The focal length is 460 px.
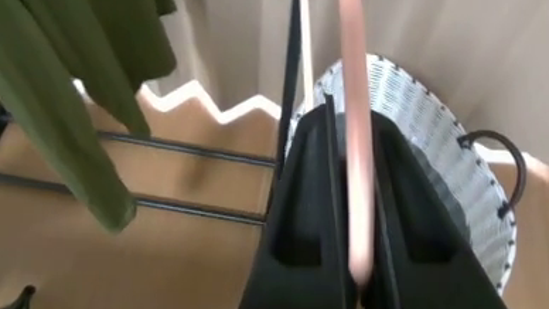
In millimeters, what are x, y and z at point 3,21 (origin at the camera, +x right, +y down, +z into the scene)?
(-267, -131, 467)

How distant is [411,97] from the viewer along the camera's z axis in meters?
0.844

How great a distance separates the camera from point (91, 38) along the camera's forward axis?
61.8 cm

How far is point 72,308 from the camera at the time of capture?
1.009 meters

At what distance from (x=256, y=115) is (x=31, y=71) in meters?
0.728

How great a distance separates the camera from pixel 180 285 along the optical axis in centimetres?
103.5

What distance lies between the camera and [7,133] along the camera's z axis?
1.174 m

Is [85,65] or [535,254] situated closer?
[85,65]

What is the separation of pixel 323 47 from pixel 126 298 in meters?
0.681

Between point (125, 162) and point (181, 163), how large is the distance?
0.441ft

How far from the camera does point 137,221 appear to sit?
1.088 meters

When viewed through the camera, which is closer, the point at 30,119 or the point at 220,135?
the point at 30,119

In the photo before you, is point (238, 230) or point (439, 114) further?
point (238, 230)

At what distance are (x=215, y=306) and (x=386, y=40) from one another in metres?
0.686

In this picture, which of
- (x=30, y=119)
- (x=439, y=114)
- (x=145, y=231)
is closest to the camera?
(x=30, y=119)

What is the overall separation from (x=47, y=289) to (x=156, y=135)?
0.418 m

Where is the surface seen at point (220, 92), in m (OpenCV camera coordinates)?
(-0.138, -0.159, 1.182)

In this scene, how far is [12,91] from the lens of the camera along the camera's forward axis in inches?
20.13

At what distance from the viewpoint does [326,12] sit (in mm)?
881

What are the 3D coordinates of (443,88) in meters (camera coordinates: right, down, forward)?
(0.406, -0.159, 1.072)

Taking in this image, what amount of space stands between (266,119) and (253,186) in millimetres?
187

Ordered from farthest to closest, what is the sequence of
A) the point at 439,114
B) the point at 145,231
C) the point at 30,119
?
1. the point at 145,231
2. the point at 439,114
3. the point at 30,119

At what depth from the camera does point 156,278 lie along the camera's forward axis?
3.405 ft
